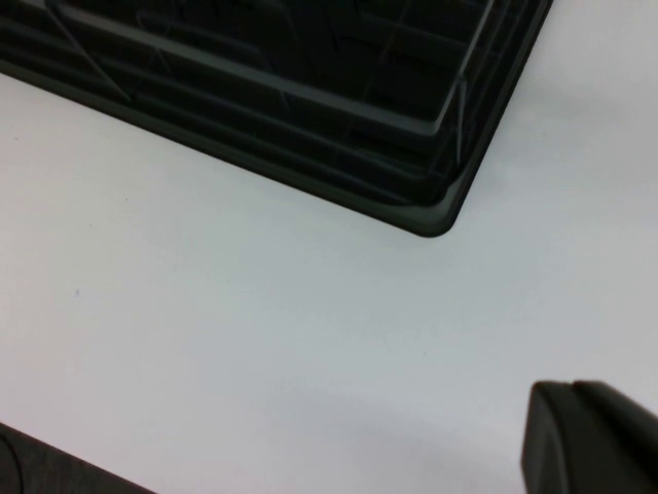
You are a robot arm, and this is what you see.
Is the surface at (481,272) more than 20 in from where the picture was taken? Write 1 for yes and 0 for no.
0
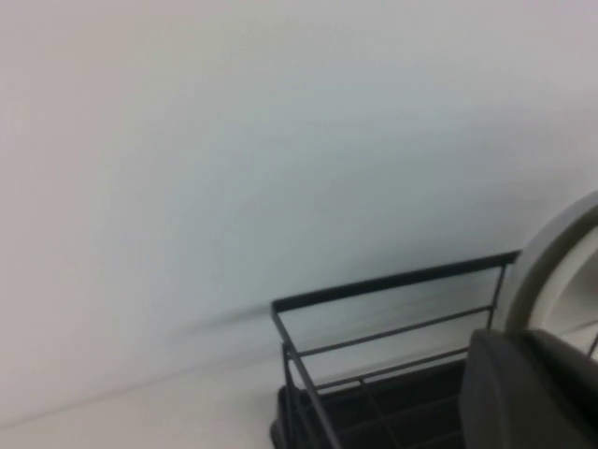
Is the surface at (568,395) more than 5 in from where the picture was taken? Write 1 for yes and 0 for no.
0
